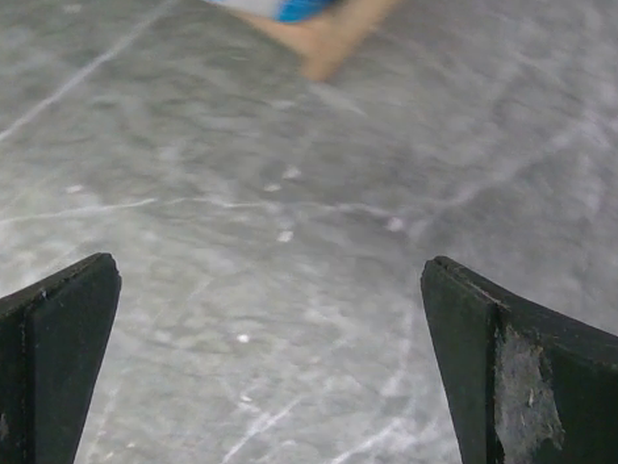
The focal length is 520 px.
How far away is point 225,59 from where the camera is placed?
0.318 metres

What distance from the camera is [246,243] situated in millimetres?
321

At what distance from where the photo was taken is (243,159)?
321 millimetres

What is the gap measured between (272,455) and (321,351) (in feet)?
0.226

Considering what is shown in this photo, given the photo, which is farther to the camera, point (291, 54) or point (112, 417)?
point (291, 54)

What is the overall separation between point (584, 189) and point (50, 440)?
0.388 metres

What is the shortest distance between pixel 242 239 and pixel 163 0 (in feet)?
0.513

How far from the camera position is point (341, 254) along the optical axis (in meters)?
0.336

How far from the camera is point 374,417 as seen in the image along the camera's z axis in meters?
0.341

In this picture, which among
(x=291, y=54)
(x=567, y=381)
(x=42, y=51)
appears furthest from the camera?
(x=291, y=54)

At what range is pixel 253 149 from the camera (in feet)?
1.058

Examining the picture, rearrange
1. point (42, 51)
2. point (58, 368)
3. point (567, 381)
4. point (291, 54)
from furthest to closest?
point (291, 54) > point (42, 51) > point (58, 368) > point (567, 381)

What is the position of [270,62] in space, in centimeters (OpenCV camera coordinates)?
(-2.5, -10.9, 32.6)

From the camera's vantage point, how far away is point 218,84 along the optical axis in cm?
31.7

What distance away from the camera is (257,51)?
0.324 metres

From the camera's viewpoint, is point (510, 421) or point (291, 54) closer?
point (510, 421)

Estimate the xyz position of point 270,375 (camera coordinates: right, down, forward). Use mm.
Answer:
(-24, 88, 323)

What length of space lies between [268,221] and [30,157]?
0.144 meters

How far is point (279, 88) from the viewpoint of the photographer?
327 millimetres

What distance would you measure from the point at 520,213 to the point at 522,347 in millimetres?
301

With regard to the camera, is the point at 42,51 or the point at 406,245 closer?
the point at 42,51

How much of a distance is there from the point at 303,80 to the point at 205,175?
0.291 feet

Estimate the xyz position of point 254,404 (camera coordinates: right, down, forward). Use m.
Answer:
(-0.034, 0.105, 0.321)
